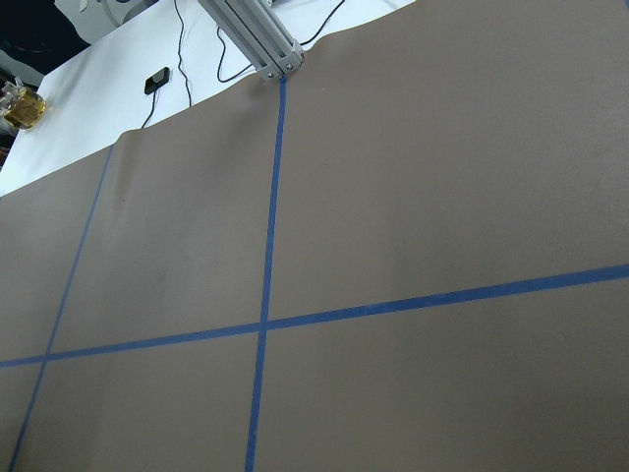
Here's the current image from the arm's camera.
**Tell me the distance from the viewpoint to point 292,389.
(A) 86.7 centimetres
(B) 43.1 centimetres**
B

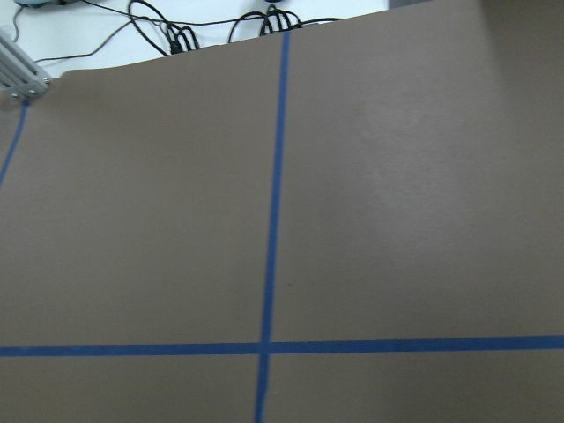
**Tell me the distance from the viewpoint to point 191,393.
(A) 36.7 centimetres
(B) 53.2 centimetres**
A

